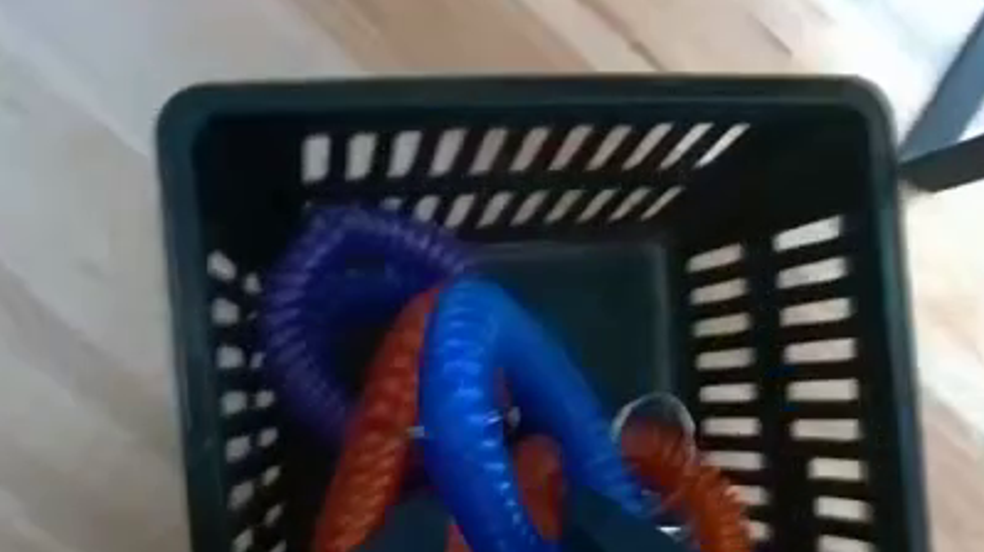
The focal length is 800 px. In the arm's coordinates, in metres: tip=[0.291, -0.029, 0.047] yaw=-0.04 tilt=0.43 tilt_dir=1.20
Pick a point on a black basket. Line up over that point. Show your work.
Black basket: pixel (667, 203)
Going straight down, the gripper lands at: (519, 511)
Error right in the picture: about 0.041 m
Error up in the picture: about 0.055 m
Picture right, in the arm's axes = (cos(yaw), sin(yaw)) = (cos(-0.04), sin(-0.04)) = (0.999, -0.040)
Picture up, in the arm's axes = (-sin(yaw), cos(yaw)) = (0.040, 0.999)
Move = error right * picture right + error up * picture up = 0.041 * (0.999, -0.040) + 0.055 * (0.040, 0.999) = (0.043, 0.053) m
New position = tip + move = (0.291, -0.029) + (0.043, 0.053) = (0.334, 0.024) m
Distance to move = sqrt(0.043^2 + 0.053^2) = 0.068 m
Lined up already (within 0.02 m)? 0.068 >= 0.02, so no
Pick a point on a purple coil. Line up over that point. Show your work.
Purple coil: pixel (366, 257)
Going straight down, the gripper lands at: (519, 511)
Error right in the picture: about -0.020 m
Error up in the picture: about 0.039 m
Picture right, in the arm's axes = (cos(yaw), sin(yaw)) = (cos(-0.04), sin(-0.04)) = (0.999, -0.040)
Picture up, in the arm's axes = (-sin(yaw), cos(yaw)) = (0.040, 0.999)
Move = error right * picture right + error up * picture up = -0.020 * (0.999, -0.040) + 0.039 * (0.040, 0.999) = (-0.018, 0.040) m
New position = tip + move = (0.291, -0.029) + (-0.018, 0.040) = (0.273, 0.011) m
Distance to move = sqrt((-0.018)^2 + 0.040^2) = 0.044 m
Lined up already (within 0.02 m)? 0.044 >= 0.02, so no
